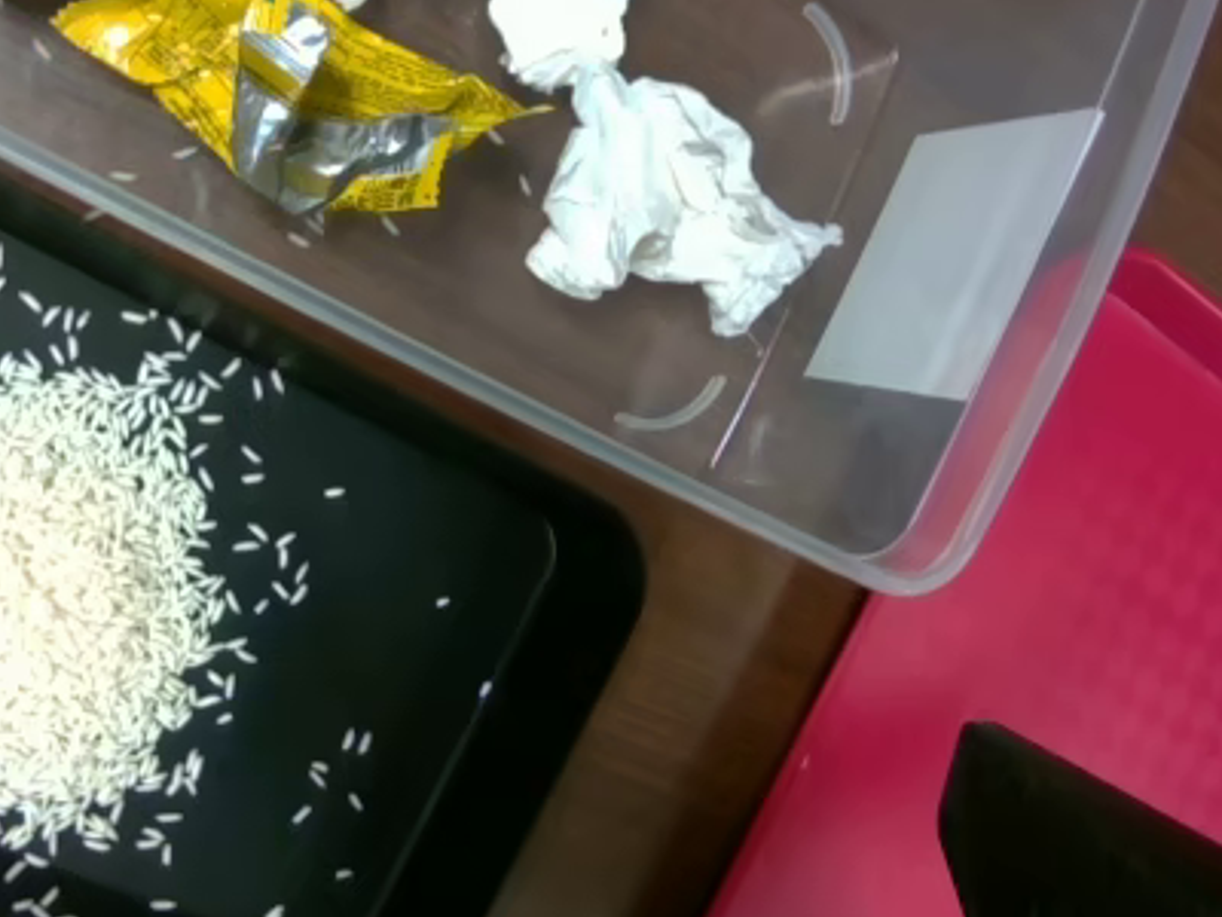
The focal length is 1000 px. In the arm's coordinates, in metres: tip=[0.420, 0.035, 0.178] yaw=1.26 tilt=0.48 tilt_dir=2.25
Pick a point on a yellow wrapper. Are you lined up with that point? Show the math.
Yellow wrapper: pixel (175, 25)
Where the gripper would land: (281, 505)
Offset right in the picture ≈ -0.028 m
Offset up in the picture ≈ 0.122 m
Picture right, in the arm's axes = (cos(yaw), sin(yaw)) = (cos(1.26), sin(1.26)) = (0.306, 0.952)
Picture up, in the arm's axes = (-sin(yaw), cos(yaw)) = (-0.952, 0.306)
Move = offset right · picture right + offset up · picture up = -0.028 · (0.306, 0.952) + 0.122 · (-0.952, 0.306) = (-0.125, 0.011) m
Goal = tip + move = (0.420, 0.035) + (-0.125, 0.011) = (0.295, 0.046) m
Length of the move = √((-0.125)² + 0.011²) = 0.125 m
Lined up (within 0.02 m)? 0.125 ≥ 0.02, so no
